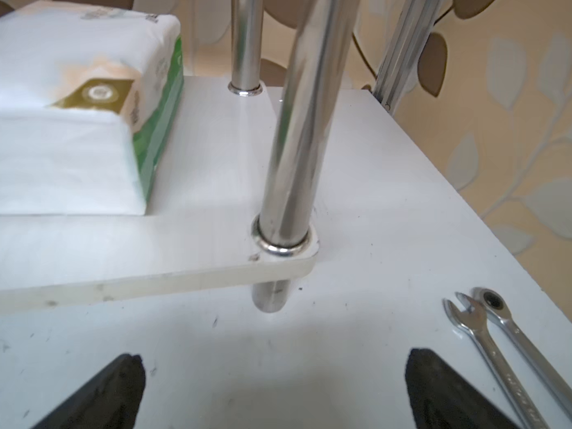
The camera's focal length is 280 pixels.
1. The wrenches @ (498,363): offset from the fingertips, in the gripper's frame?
right: 149 mm; down: 74 mm; forward: 59 mm
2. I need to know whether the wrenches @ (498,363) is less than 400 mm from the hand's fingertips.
yes
